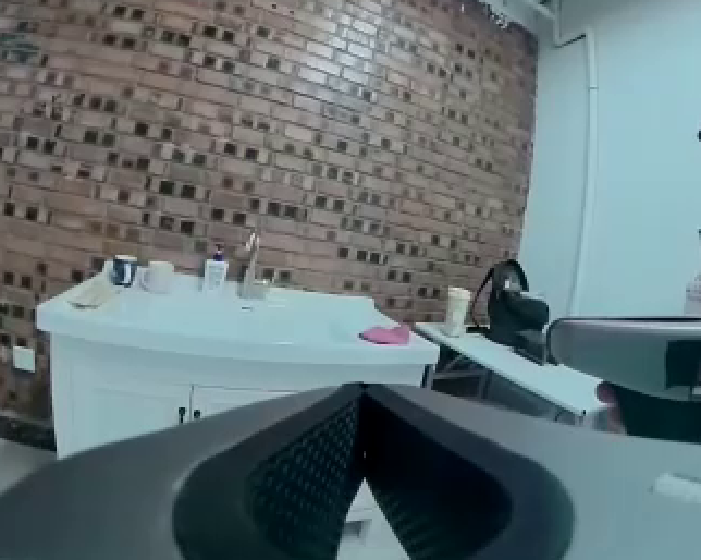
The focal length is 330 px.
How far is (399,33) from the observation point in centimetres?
120.4

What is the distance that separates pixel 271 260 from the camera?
1214 millimetres

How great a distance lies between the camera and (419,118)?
1.323m

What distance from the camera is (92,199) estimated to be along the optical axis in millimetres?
936

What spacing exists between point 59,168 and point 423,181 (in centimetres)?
142.2

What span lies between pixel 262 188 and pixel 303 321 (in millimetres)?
504

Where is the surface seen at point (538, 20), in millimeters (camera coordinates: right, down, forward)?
(1192, -1585, 1488)

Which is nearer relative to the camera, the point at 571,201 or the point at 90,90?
the point at 90,90

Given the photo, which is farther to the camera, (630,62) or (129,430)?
(630,62)

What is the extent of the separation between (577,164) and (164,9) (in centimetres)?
194.5

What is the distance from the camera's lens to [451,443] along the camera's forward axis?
0.075 m

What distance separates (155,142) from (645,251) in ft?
6.345

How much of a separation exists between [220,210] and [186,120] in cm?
34.2

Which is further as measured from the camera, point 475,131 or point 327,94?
point 475,131

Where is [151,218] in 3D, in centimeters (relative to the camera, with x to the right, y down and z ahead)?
(-68.9, -19.2, 102.7)

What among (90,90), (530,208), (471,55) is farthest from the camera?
(530,208)

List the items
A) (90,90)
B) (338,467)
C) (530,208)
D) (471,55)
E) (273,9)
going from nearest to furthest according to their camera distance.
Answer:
(338,467), (90,90), (273,9), (471,55), (530,208)

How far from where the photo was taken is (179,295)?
1027mm

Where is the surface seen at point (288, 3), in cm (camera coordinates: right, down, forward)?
(-25.7, -107.7, 101.1)

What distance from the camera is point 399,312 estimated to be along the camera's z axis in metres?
1.472

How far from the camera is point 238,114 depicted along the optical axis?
3.464ft

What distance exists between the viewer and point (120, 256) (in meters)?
0.938

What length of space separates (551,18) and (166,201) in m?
2.221
